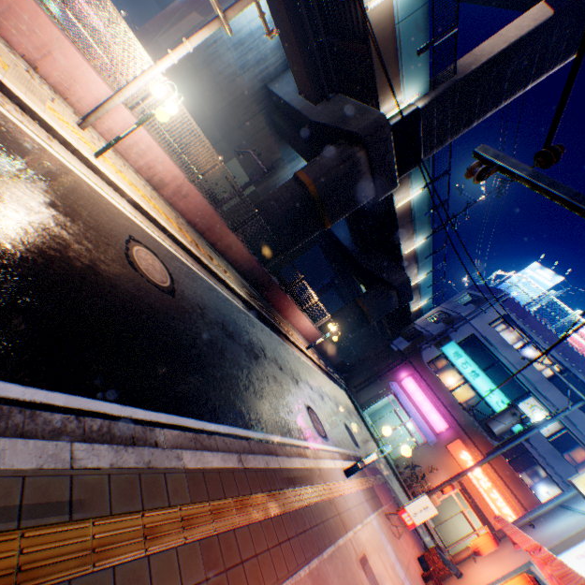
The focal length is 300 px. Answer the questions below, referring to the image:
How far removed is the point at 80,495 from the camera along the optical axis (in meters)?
2.38

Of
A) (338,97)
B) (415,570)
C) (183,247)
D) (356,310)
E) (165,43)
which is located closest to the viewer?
(183,247)

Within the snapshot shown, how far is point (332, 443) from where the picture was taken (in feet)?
36.8

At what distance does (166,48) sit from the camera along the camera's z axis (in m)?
18.1

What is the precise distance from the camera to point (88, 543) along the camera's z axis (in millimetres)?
2232

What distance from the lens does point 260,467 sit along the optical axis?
5089 millimetres

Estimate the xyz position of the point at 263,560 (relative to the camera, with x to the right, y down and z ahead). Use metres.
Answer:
(-0.37, 3.39, 3.79)

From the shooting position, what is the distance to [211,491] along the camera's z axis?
3.69 metres

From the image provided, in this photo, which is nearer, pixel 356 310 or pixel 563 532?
pixel 563 532

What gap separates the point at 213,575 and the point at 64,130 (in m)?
7.97

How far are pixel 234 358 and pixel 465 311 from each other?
24.7 meters

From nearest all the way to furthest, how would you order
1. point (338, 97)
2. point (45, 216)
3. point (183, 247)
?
point (45, 216) → point (183, 247) → point (338, 97)

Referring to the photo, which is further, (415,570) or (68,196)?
(415,570)

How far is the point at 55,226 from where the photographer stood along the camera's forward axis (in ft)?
14.6

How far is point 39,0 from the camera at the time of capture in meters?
5.96

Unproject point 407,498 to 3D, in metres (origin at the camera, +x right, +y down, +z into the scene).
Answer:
(7.69, 13.73, 19.93)

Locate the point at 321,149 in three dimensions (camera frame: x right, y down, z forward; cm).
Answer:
(156, -768, 1605)

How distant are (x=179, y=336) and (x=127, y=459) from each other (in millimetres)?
2980

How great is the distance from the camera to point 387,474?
1841cm

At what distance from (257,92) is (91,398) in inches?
819

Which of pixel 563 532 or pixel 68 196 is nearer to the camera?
pixel 68 196

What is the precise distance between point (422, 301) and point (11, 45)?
31.2 m

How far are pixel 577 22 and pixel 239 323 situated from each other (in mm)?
20405
